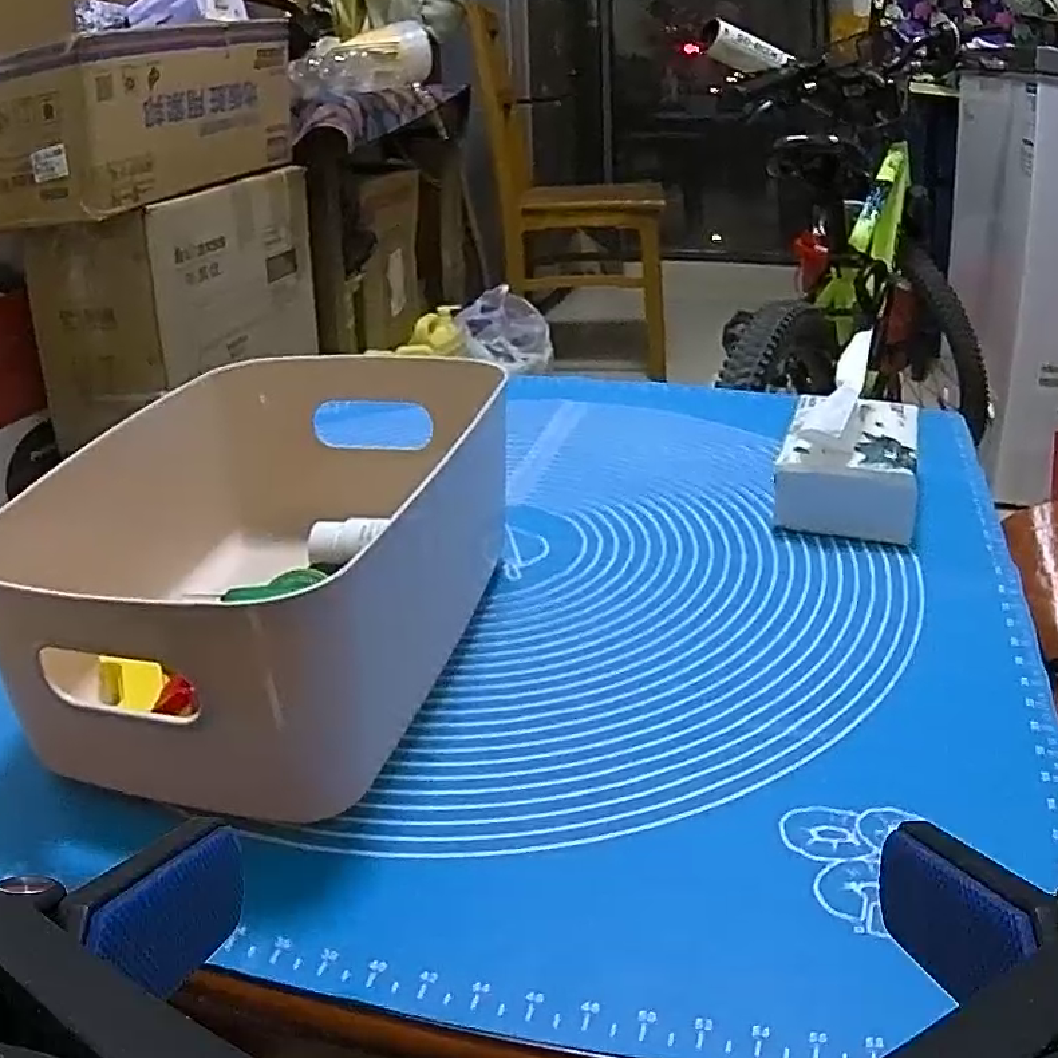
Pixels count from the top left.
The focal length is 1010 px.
which way should the bicycle at pixel (868, 272) move sideways to be horizontally centered in the image? one word please.
Left.

In this gripper camera view, is the tissue box at pixel (853, 484) narrow enough to fit between fingers that open to 6cm? Return a boolean.
False

Against the bicycle at pixel (868, 272) as a reference, what is the depth of the tissue box at pixel (853, 484) relative to the camera? Answer farther or closer.
Closer.

Does the tissue box at pixel (853, 484) need moving right or left to be centred horizontally in the frame?
Left.

To drag the bicycle at pixel (868, 272) across to the tissue box at pixel (853, 484), does it go up or down in the image?
Down.

